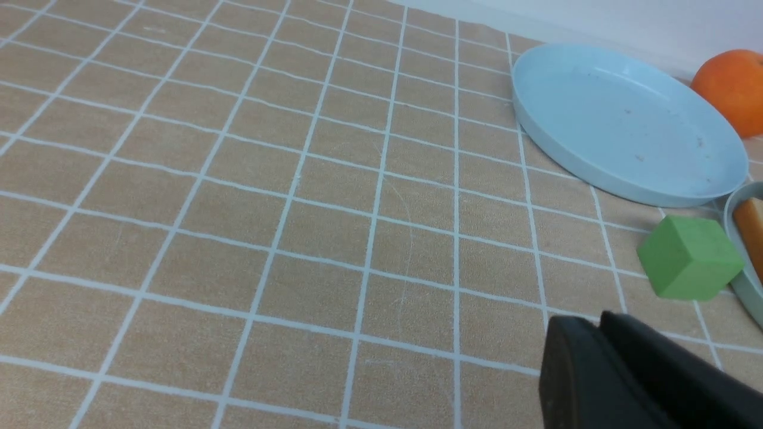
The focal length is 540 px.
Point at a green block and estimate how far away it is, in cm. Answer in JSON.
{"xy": [689, 257], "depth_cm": 29.1}
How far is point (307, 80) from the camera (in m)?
0.378
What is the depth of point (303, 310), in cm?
25.1
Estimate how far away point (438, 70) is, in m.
0.430
